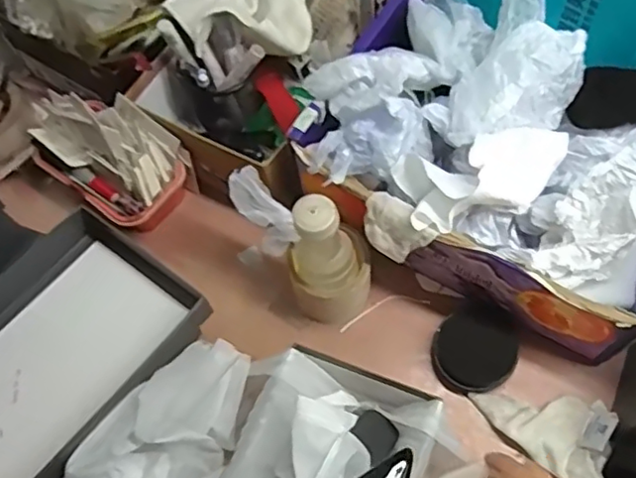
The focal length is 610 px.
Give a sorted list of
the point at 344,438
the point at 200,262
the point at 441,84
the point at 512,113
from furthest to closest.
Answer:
the point at 200,262 > the point at 441,84 > the point at 512,113 > the point at 344,438

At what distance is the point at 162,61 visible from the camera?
754 mm

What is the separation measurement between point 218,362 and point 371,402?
6.53 inches

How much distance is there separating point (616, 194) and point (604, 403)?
0.24 meters

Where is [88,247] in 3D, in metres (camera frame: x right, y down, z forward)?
(-0.225, 0.012, 0.655)

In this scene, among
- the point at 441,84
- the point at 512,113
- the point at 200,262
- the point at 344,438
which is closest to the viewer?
the point at 344,438

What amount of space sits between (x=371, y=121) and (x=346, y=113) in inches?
1.45

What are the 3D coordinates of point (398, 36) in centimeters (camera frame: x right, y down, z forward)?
(9.3, -22.2, 69.5)

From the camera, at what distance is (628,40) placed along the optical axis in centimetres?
61.4

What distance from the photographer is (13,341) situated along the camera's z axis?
61.8 centimetres

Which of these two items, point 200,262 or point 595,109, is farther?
point 200,262

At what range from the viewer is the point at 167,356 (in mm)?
572

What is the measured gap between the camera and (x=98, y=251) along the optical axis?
0.66 m

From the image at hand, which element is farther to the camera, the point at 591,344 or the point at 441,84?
the point at 441,84

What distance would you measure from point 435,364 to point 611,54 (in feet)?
1.26

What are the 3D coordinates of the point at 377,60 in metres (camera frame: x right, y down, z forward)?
(0.063, -0.176, 0.627)

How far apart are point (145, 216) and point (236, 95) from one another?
18.2cm

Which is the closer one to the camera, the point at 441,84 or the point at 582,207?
the point at 582,207

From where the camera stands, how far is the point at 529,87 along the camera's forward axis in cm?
58.9

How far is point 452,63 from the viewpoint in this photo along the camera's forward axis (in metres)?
0.64

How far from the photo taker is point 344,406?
56.0 centimetres

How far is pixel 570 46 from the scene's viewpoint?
1.951 ft

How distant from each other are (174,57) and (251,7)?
0.11 metres
